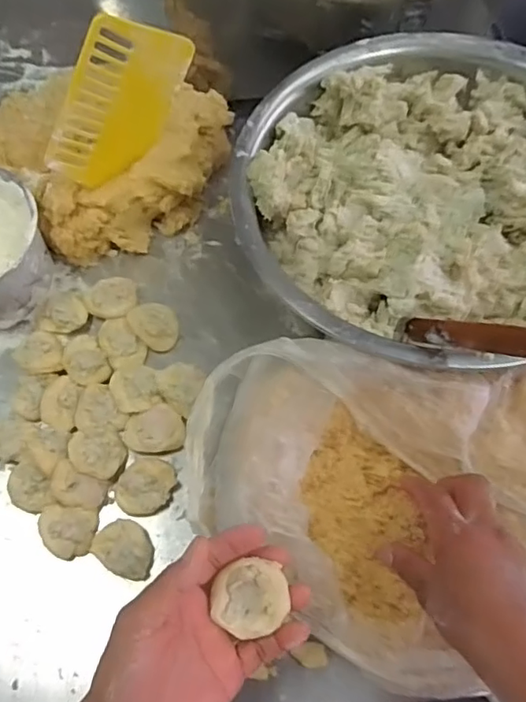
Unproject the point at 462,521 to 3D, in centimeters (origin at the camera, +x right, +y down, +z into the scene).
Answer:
(14.3, 12.4, 40.9)

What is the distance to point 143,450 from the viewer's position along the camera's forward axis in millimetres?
553

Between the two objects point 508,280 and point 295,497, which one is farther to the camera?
point 508,280

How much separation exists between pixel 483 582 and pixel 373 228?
0.32 m

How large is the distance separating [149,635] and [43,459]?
25.7 cm

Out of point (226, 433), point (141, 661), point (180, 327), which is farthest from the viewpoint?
point (180, 327)

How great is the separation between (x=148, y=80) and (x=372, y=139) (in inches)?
9.28

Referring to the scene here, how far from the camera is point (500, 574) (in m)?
0.37

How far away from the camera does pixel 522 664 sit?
35.0 centimetres

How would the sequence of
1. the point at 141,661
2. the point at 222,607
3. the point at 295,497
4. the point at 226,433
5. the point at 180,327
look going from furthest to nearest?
the point at 180,327, the point at 226,433, the point at 295,497, the point at 222,607, the point at 141,661

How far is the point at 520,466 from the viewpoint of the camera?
472mm

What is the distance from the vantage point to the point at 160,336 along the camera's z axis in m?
0.59

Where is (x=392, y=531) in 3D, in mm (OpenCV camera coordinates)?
(110, 155, 478)

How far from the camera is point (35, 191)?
24.19 inches

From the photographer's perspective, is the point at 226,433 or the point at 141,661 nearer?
the point at 141,661

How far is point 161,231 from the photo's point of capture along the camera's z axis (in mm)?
672

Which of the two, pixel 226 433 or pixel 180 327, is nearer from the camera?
pixel 226 433

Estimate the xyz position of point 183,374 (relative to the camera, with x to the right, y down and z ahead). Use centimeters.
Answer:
(-8.3, 2.6, 58.2)

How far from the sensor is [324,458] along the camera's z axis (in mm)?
505

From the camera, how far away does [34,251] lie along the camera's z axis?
58.0 cm

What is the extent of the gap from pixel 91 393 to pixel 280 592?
0.945 feet

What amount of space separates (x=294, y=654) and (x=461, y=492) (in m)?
0.20

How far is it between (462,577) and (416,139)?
44.4 cm
